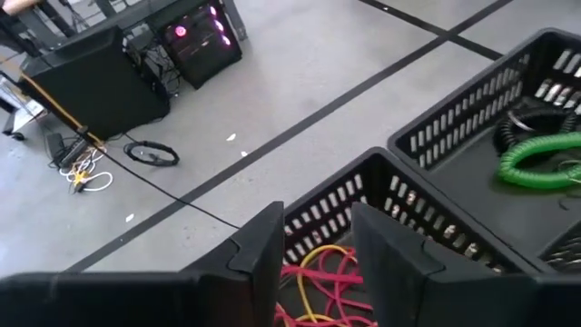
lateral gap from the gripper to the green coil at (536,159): 6.4 inches to the right
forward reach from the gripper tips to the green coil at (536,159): 3.9 inches
